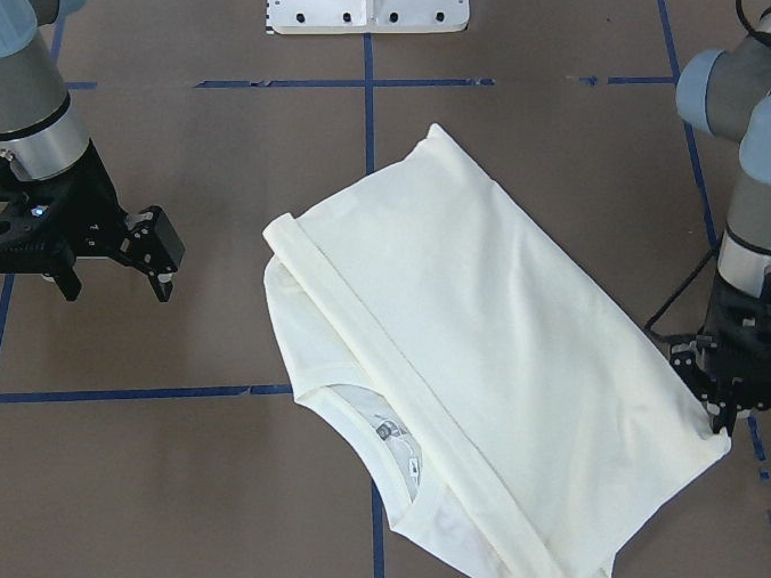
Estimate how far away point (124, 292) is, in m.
0.87
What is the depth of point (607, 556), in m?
0.76
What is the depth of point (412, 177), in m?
0.92
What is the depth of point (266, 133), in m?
0.96
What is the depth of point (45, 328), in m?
0.85
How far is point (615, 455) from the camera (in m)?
0.79
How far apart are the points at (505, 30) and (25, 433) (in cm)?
75.0
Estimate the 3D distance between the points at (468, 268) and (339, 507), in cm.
29.2
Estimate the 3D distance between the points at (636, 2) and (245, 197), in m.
0.59
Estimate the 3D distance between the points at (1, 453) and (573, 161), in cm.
70.5
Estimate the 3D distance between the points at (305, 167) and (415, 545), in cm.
45.3
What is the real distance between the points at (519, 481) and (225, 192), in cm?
46.9
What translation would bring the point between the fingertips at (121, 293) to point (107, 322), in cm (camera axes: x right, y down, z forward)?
-5.1, 3.2, 9.3
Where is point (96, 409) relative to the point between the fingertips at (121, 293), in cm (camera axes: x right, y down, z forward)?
-4.7, 12.0, 5.4
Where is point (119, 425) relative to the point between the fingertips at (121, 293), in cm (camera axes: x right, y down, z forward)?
-2.1, 13.6, 4.9
